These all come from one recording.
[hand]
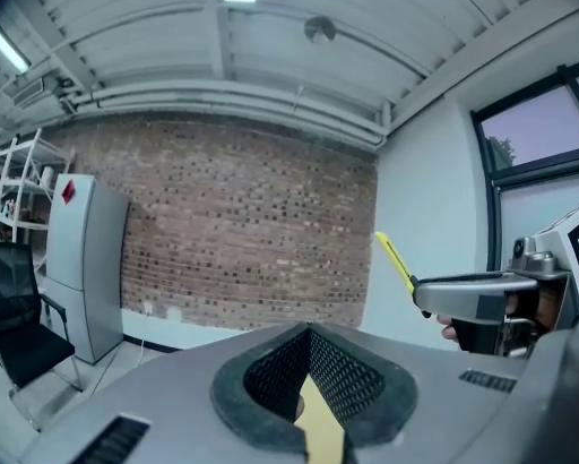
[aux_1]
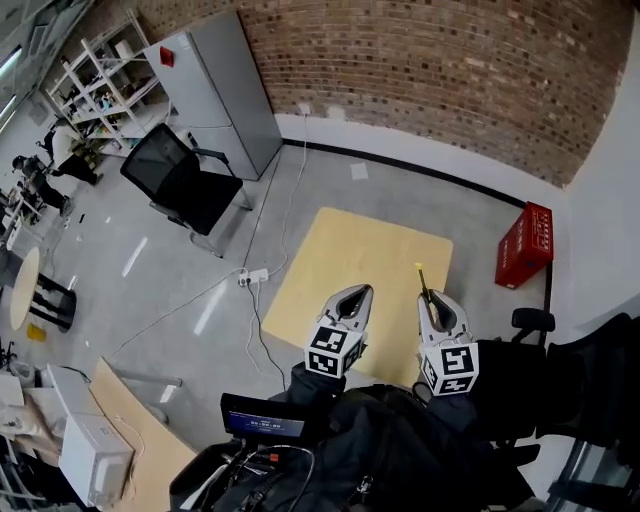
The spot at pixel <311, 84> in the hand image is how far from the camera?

1.42m.

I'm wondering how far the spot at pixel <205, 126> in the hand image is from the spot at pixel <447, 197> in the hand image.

2.24m.

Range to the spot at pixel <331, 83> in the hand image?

1.36m.

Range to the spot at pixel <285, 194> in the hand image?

1.65m.

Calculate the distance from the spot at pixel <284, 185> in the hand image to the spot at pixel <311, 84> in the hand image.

1.08m.

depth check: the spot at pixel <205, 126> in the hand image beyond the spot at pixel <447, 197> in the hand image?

Yes.

